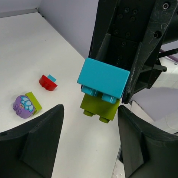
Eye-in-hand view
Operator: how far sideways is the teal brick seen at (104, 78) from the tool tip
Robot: 1.2 cm right, approximately.
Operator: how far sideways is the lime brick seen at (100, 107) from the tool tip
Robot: 1.0 cm right, approximately.
